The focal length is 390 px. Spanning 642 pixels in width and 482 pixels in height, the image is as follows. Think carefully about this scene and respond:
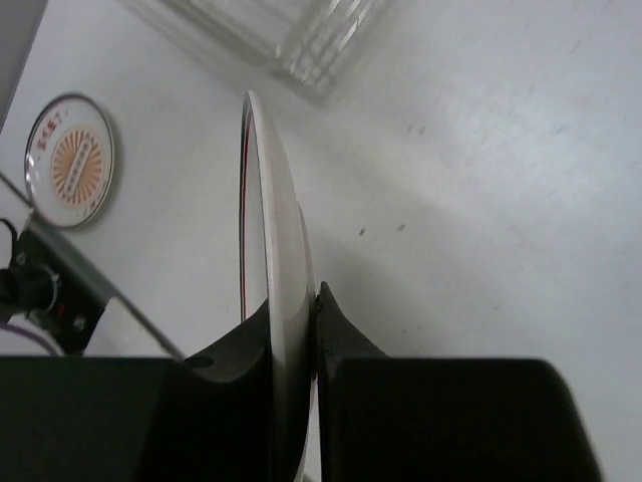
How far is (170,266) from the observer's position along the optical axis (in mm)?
467

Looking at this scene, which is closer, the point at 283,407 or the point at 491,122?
the point at 283,407

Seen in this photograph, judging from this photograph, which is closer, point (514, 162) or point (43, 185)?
point (514, 162)

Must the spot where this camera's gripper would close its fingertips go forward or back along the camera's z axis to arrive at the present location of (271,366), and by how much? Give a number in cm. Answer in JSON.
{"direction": "back", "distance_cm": 6.8}

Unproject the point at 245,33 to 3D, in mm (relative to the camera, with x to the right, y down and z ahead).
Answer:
(-82, -231, 423)

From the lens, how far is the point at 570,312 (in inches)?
11.92

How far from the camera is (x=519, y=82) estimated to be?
1.039 feet

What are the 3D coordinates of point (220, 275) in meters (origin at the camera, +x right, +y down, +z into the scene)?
(-0.112, 0.032, 0.437)

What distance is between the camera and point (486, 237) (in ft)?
1.073

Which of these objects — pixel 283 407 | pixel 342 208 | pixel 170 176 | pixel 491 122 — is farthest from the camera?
pixel 170 176

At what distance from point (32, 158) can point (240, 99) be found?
350 mm

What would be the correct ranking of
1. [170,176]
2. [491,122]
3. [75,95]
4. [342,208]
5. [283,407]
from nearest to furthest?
[283,407], [491,122], [342,208], [170,176], [75,95]

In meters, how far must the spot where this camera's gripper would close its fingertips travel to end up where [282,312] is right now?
0.052

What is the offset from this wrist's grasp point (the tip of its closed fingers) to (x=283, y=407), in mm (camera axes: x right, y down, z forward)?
(-2, 20, -60)

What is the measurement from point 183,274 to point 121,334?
0.125 metres

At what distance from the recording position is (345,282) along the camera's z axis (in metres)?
0.377

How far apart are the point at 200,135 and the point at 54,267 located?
0.966ft

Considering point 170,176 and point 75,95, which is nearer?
point 170,176

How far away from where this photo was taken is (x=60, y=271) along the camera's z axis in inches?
21.07

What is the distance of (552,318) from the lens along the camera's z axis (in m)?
0.308

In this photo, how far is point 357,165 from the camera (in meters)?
0.372

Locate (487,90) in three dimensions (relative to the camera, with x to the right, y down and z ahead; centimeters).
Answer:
(13.9, -13.1, 32.6)

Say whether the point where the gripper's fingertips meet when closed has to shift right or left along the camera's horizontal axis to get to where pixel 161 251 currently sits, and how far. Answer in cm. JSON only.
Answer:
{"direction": "left", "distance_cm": 18.7}

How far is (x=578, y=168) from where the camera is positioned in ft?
0.986

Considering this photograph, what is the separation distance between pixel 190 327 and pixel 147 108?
27.2cm

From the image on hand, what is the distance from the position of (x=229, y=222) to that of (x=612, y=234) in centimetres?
35.0

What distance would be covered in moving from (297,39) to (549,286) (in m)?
0.269
